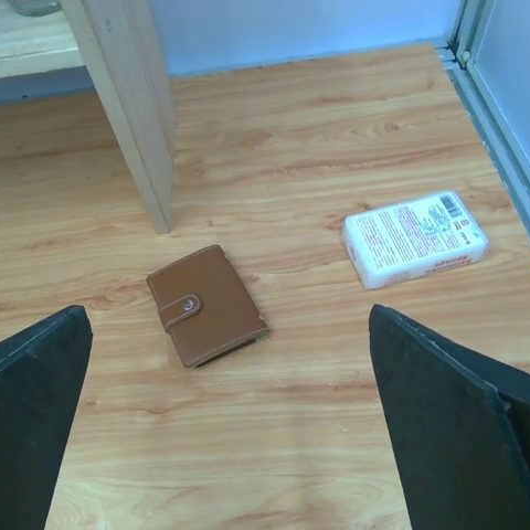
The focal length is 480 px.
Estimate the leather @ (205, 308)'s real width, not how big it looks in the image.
Roughly 8.1 centimeters.

